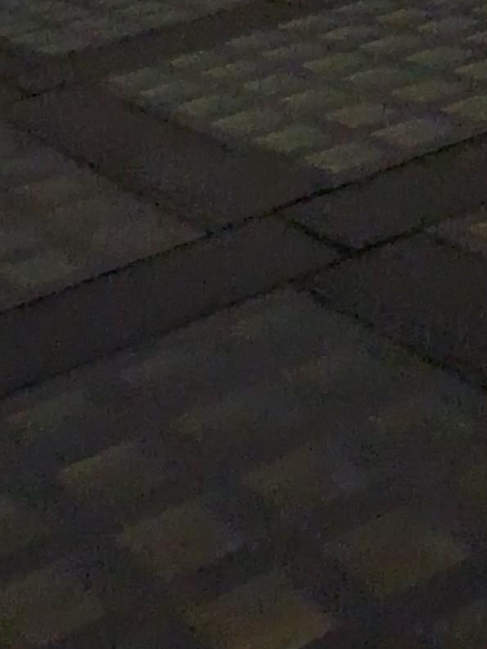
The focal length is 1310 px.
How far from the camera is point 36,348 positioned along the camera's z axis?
3.07 meters

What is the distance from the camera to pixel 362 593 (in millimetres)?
2186

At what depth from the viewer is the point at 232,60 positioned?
15.9 feet

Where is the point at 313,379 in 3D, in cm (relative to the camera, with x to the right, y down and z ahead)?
(15, 11, 281)

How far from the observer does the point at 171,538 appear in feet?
7.75

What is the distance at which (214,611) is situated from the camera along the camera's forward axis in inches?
85.8

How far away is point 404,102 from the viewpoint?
167 inches

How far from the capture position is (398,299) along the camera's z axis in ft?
10.1

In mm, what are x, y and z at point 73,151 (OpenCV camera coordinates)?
(-554, -562, 4211)

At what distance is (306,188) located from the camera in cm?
369

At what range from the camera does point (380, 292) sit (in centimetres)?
311
